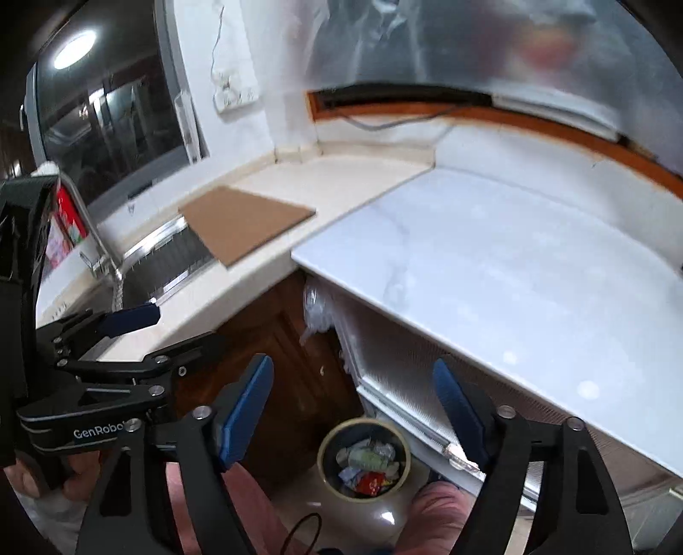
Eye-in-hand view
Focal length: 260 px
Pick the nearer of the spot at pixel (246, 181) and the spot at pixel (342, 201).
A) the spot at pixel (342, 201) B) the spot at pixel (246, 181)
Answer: A
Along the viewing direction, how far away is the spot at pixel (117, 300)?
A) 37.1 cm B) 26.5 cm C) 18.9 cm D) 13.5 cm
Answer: A
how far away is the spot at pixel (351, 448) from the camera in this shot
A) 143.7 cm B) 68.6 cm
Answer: B
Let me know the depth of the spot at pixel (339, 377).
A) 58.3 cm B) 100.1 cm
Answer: A
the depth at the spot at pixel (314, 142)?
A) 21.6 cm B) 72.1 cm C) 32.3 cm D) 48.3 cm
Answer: B
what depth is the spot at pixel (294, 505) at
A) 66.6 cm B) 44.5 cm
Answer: A
